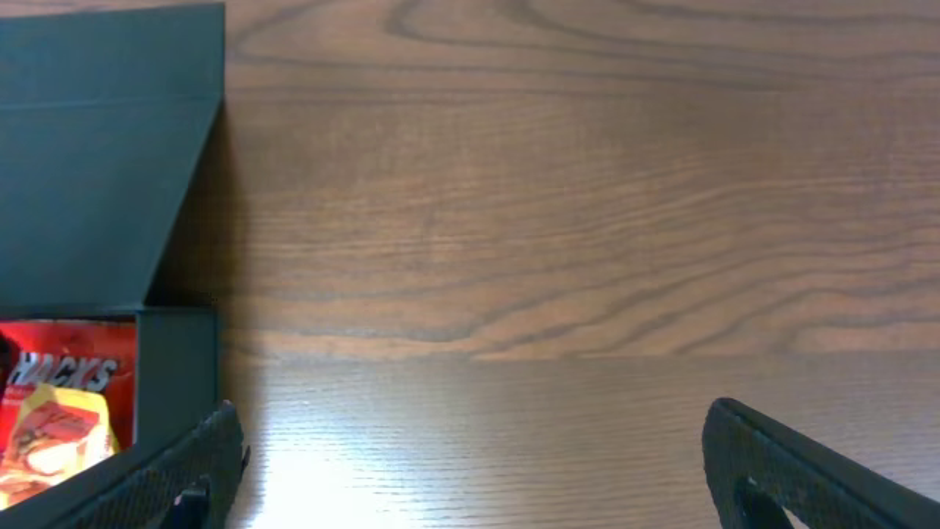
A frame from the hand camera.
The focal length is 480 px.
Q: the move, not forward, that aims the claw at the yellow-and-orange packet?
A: Left by 221 mm / down by 126 mm.
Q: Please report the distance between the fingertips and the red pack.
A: 323 mm.
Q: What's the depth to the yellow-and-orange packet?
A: 259 mm.
